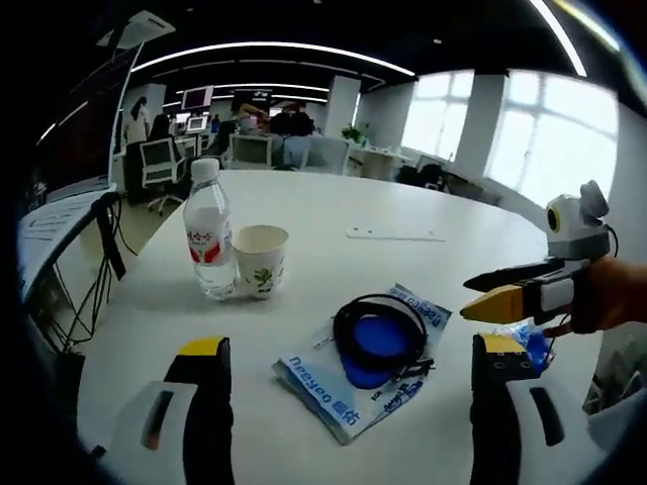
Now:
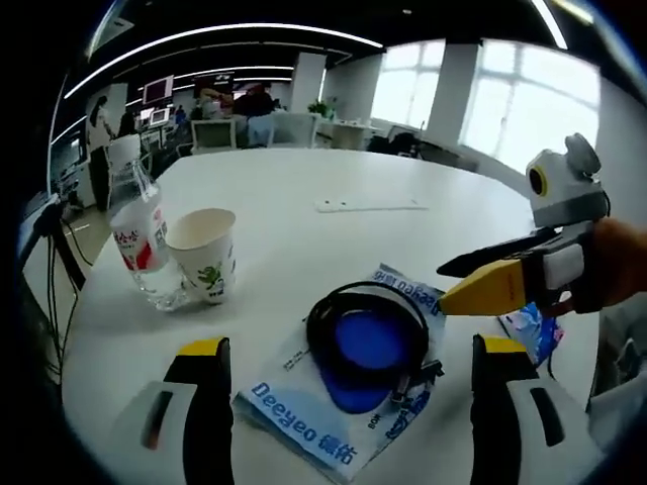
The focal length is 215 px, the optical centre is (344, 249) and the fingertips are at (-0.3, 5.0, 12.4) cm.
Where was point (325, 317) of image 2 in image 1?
[348, 317]
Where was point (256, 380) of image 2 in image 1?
[292, 354]
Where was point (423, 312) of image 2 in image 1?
[424, 322]
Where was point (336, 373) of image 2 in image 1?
[351, 357]
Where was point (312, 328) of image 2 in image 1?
[337, 324]
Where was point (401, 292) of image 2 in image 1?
[410, 305]
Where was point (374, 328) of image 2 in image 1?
[385, 329]
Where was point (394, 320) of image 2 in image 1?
[401, 326]
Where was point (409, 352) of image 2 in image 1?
[409, 349]
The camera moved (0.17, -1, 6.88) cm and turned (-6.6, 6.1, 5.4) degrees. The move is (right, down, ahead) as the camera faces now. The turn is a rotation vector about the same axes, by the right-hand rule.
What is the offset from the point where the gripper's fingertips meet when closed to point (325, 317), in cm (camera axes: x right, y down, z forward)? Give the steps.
In image 1: (348, 317)
Lens distortion: small
With the camera's turn undone = (348, 317) rotated by (6.6, -6.1, -5.4) degrees = (330, 291)
Disparity in y = 291 - 317 = -26 px
Pixels from centre = 291 - 249 = 42 px
Depth = (focal length * move down - pixels from centre * move ahead) / disparity = (215 * (-1) - 42 * 6.88) / (-26) = (-215 - 288.96) / (-26) = -503.96 / (-26) = 19.4 cm
Right of the camera: about -1.8 cm
Down from the camera: about 6.4 cm
From the fingertips = (right, down, depth) - fingertips = (-1.8, 6.4, 19.4) - (-0.3, 5.0, 12.4) = (-1.5, 1.4, 7.0) cm
Would closing now pinch that exact spot? no
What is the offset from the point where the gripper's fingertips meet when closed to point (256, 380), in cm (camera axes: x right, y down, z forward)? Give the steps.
In image 1: (292, 354)
Lens distortion: too large to triangulate
Estimated depth: about 13.2 cm
Right of the camera: about -6.8 cm
Down from the camera: about 10.0 cm
From the fingertips = (right, down, depth) - fingertips = (-6.8, 10.0, 13.2) - (-0.3, 5.0, 12.4) = (-6.5, 5.0, 0.8) cm
Would closing now pinch that exact spot? no
